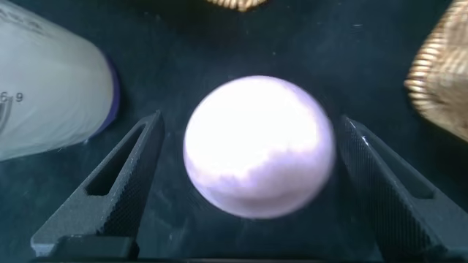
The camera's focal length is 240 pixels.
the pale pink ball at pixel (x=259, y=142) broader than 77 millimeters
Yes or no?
No
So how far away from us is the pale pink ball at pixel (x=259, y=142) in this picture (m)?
The z-distance from the camera to the pale pink ball at pixel (x=259, y=142) is 0.084 meters.
